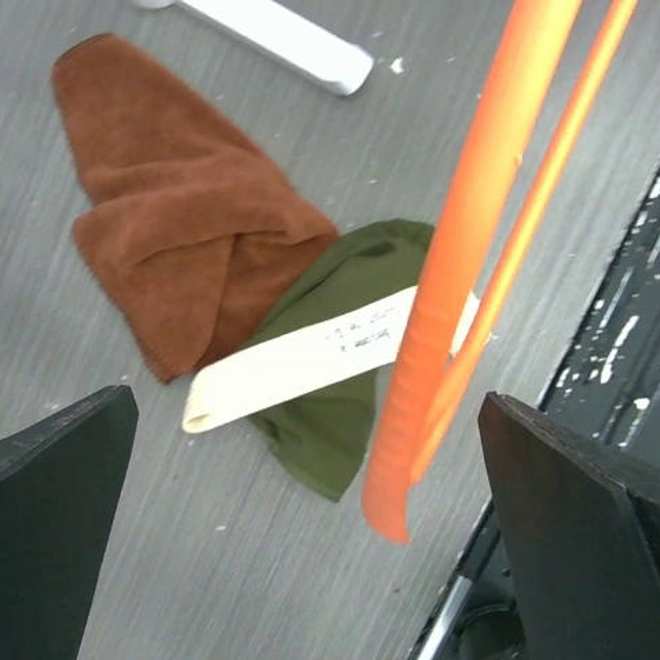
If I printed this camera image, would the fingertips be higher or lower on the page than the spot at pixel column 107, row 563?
higher

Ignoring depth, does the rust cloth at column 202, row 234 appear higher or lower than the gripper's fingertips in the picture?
higher

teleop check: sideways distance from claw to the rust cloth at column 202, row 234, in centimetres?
left by 7.0

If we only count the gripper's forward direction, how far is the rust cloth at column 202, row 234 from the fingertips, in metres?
0.218

